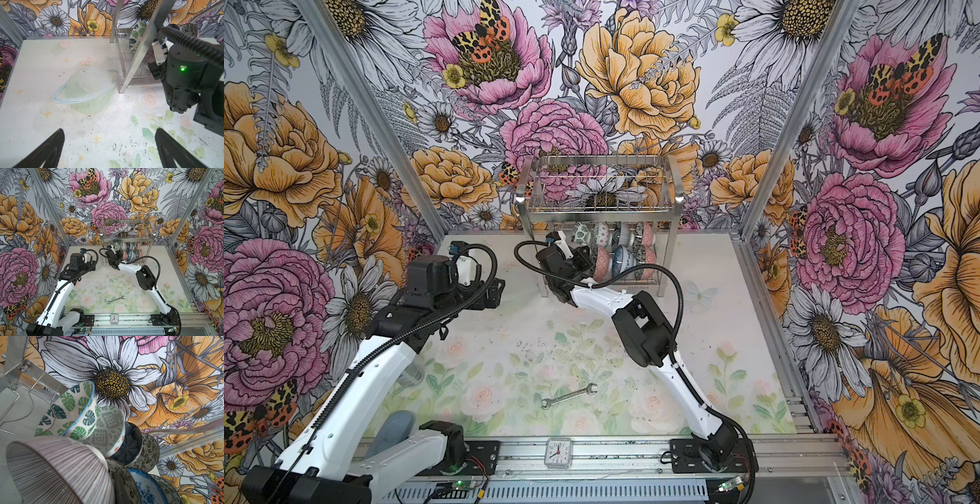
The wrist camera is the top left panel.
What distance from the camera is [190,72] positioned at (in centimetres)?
13.7

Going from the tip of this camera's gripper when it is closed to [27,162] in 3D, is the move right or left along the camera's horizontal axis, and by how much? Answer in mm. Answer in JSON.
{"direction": "left", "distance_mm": 49}

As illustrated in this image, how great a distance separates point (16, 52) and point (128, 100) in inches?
22.41

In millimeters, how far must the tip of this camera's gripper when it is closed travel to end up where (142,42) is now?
156

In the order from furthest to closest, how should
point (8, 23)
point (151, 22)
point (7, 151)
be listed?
point (8, 23)
point (7, 151)
point (151, 22)

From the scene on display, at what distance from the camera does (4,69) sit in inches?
15.04

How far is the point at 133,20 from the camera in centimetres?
48.1

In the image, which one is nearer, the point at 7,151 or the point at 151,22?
the point at 151,22

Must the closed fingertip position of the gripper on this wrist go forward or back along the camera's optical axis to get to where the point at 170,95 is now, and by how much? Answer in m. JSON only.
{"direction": "forward", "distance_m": 0.097}

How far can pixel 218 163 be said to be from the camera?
1.066 feet

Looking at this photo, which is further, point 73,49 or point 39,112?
point 73,49

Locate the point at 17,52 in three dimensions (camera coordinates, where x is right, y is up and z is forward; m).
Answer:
(-0.468, 0.146, 0.452)

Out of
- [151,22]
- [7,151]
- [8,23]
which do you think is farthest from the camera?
[8,23]

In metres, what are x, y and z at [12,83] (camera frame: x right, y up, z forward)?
(-0.373, 0.003, 0.348)

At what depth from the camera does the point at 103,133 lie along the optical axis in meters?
0.32

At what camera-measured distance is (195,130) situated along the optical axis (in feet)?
1.18

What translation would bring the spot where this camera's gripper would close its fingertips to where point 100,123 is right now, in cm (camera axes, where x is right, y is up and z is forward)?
(-3.6, -7.9, 23.5)

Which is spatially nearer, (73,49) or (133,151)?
(133,151)

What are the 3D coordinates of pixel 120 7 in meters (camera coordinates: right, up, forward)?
(0.029, 0.249, 0.323)

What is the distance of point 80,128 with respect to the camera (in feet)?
1.04

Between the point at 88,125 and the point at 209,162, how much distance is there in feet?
1.36

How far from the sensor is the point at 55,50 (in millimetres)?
429

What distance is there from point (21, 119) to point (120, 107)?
330 millimetres

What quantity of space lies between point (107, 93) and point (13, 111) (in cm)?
32.1

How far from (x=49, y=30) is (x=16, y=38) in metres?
0.15

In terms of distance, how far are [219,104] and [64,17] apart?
56.3cm

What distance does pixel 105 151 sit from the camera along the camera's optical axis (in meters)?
0.30
